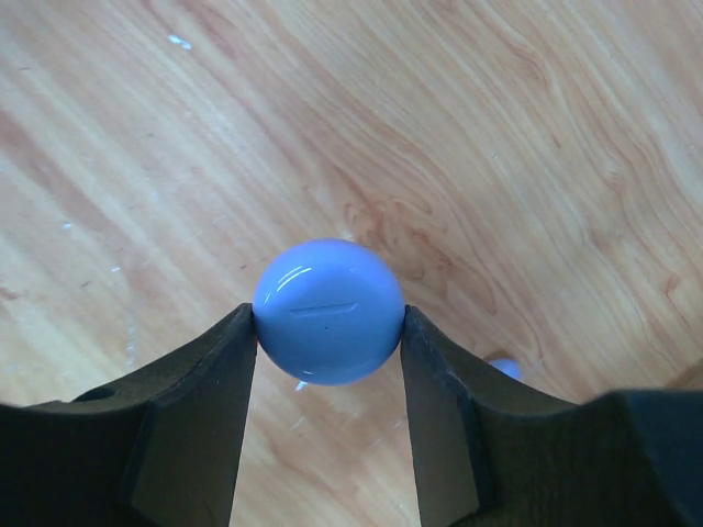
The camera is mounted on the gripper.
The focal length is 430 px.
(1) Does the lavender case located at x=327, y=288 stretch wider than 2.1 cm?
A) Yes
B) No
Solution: A)
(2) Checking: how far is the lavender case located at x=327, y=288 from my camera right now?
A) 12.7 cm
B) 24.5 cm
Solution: A)
